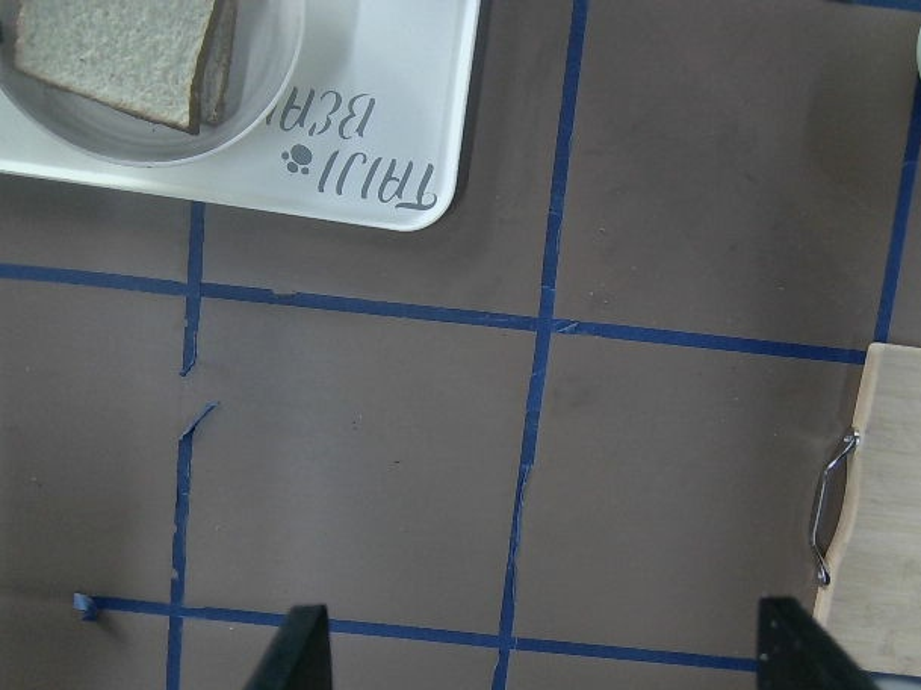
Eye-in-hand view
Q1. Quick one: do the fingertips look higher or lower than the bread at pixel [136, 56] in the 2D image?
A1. lower

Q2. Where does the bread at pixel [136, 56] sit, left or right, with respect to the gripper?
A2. left

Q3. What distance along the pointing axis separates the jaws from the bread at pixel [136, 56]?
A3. 299 mm

